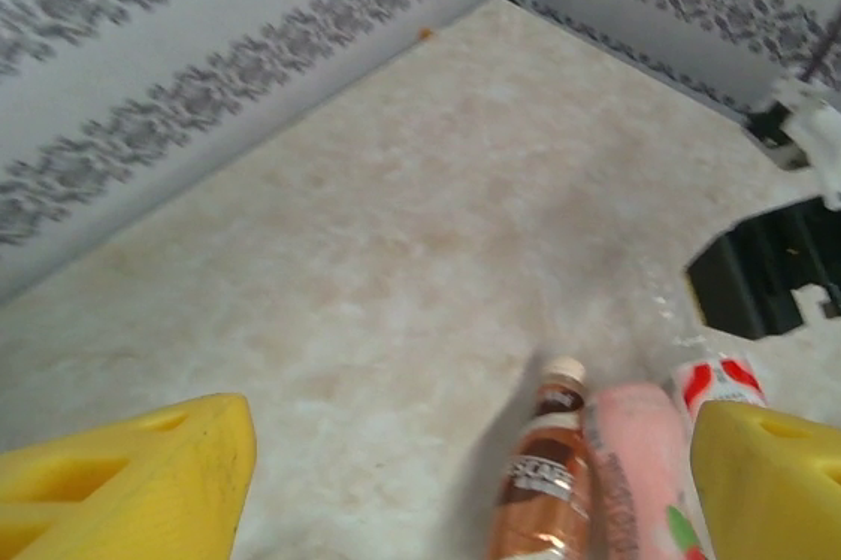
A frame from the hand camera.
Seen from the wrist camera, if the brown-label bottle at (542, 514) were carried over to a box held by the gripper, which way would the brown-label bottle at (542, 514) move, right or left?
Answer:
left
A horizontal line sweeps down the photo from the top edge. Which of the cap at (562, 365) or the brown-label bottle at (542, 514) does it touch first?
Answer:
the cap
